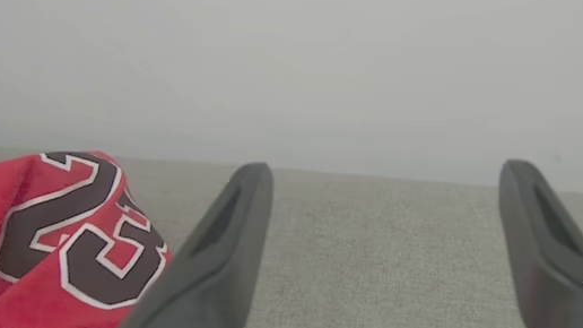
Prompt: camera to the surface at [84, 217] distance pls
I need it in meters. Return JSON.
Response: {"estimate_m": 0.292}

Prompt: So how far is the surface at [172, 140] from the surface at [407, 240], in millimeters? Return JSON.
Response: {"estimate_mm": 382}

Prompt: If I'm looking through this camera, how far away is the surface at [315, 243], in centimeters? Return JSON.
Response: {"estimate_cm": 39.2}

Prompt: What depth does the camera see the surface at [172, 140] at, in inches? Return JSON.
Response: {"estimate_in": 27.3}

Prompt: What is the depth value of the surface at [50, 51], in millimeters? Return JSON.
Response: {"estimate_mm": 667}

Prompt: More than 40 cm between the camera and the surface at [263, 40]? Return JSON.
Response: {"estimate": true}

